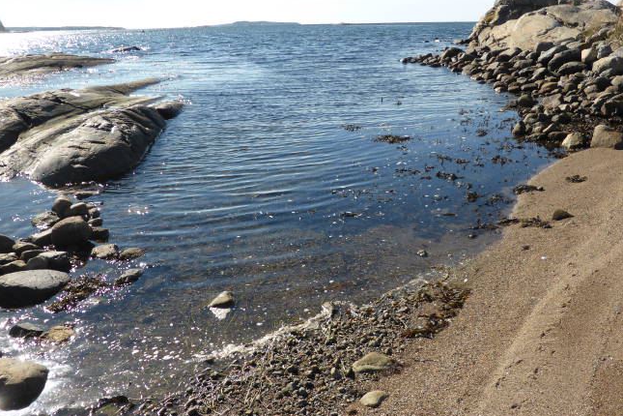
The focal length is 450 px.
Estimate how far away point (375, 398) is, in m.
5.29
